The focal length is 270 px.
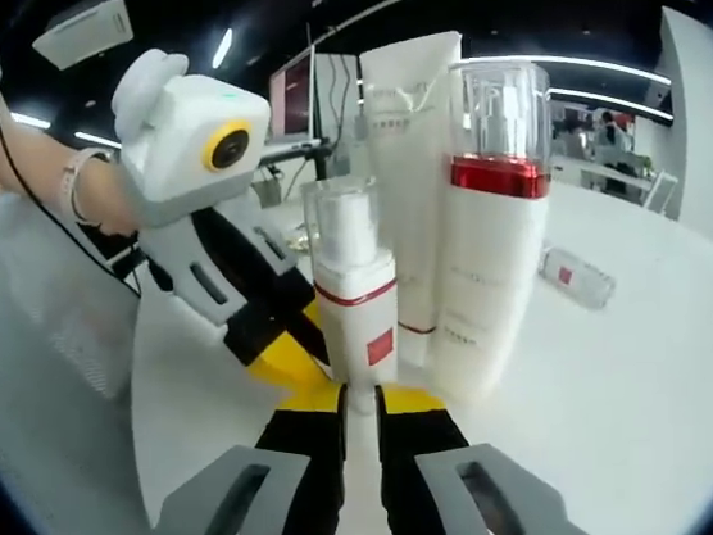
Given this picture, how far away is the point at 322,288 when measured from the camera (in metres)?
0.106

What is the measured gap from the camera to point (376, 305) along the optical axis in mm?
102

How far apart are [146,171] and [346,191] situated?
89mm

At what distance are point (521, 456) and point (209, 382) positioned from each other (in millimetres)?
199

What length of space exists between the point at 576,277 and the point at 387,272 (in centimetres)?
22.3

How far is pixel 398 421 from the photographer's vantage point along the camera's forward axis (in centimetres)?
7.9

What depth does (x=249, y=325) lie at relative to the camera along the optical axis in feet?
0.390

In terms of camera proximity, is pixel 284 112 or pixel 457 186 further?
pixel 284 112

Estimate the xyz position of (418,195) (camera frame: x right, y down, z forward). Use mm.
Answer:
(28, -33, 119)

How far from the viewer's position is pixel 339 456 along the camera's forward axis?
0.063 m

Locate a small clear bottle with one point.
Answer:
(578,279)

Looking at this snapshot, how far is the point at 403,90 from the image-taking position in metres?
0.105

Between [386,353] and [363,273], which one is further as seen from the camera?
[386,353]

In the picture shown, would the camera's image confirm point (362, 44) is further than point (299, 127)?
Yes

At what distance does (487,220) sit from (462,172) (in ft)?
0.065

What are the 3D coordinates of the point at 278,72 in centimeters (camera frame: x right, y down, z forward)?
(-24.1, -59.3, 65.0)

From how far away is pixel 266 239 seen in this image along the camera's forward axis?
159 millimetres

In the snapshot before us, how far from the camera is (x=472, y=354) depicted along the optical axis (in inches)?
4.49
